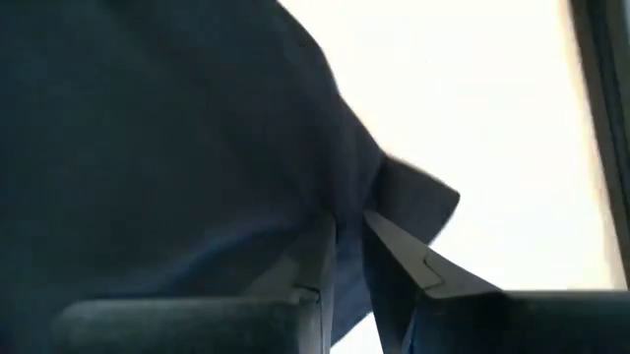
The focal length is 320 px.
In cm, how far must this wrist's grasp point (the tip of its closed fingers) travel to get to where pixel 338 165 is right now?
2.6

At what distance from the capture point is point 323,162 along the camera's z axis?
4.70 inches

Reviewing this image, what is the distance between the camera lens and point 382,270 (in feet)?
0.266

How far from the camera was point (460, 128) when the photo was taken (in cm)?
14.1

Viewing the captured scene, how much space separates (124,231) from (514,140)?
0.168 metres

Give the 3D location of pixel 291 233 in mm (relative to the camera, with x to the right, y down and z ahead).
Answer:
(-9, 22, 125)

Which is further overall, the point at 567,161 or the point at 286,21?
the point at 567,161

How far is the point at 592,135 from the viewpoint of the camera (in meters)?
0.152

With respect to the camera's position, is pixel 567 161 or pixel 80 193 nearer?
pixel 80 193

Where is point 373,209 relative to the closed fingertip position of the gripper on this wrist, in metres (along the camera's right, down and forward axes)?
(0.013, -0.006, 0.021)

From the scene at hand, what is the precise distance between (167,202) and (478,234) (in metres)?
0.141

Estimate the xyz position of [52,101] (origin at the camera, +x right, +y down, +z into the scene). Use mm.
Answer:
(-85, -25, 102)

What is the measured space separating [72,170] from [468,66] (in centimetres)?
15.6

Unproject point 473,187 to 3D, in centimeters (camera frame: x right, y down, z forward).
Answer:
(7.5, 0.4, 14.9)

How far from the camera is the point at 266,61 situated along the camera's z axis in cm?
11.1

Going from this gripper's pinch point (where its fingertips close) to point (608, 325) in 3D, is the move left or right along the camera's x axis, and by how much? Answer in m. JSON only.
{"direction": "right", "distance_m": 0.022}

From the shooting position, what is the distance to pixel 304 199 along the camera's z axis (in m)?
0.121

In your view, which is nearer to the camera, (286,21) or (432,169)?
(286,21)

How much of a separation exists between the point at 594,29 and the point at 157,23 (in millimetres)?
172

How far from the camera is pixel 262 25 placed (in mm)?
108

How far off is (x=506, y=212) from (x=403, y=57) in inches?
3.63

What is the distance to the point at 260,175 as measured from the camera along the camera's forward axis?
11.7 centimetres

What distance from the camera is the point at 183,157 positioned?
11.2 centimetres

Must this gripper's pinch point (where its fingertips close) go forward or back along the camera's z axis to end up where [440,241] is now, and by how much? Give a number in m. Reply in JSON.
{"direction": "forward", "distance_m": 0.044}
